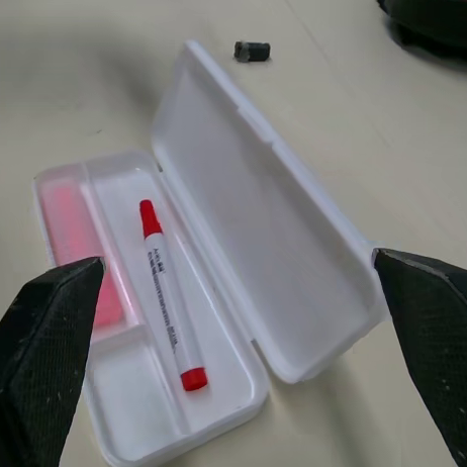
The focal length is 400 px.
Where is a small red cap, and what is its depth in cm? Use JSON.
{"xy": [194, 378], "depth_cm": 20.4}
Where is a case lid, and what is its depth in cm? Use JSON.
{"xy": [289, 260], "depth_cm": 19.1}
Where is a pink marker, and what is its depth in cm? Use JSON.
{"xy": [181, 335], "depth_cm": 21.9}
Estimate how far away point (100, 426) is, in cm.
18.8
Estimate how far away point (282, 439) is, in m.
0.196
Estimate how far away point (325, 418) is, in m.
0.205
